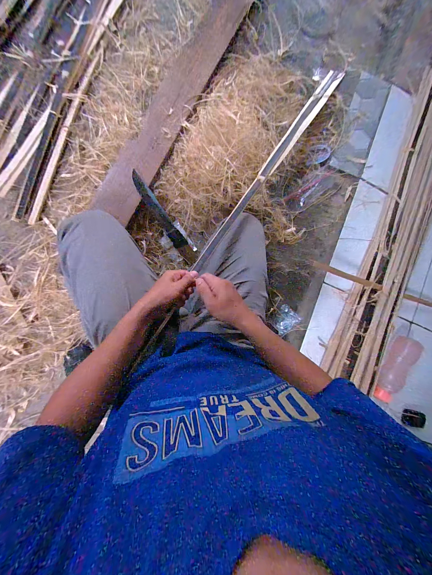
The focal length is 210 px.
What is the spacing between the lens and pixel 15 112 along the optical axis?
58.2cm

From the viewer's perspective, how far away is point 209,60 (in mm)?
628

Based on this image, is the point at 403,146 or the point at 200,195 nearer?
the point at 200,195

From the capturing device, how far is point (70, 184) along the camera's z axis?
611 millimetres

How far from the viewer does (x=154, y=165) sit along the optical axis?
58.9cm

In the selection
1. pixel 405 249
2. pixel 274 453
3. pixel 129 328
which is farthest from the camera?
pixel 405 249

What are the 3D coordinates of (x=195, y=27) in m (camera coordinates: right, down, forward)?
(-0.064, -0.808, 0.652)

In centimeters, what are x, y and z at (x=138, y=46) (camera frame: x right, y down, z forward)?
(-23.4, -72.8, 63.5)

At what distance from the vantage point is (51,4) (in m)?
0.586

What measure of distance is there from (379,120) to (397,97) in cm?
11.8

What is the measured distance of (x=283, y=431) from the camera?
0.242 m

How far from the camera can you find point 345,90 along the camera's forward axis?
29.61 inches

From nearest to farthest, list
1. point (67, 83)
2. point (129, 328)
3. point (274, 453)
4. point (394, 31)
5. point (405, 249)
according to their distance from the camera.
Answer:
point (274, 453) < point (129, 328) < point (67, 83) < point (405, 249) < point (394, 31)

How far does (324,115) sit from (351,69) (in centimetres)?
23.0

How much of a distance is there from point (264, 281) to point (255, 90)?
645 millimetres

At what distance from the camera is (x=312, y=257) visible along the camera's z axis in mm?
735

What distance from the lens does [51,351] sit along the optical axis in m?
0.601

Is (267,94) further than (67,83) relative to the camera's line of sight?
Yes

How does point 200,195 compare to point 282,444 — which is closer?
point 282,444

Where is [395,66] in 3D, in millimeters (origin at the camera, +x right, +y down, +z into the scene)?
(661, -818, 777)

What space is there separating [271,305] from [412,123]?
0.815 meters

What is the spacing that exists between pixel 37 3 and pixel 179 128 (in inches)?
19.95

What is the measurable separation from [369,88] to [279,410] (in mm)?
1118
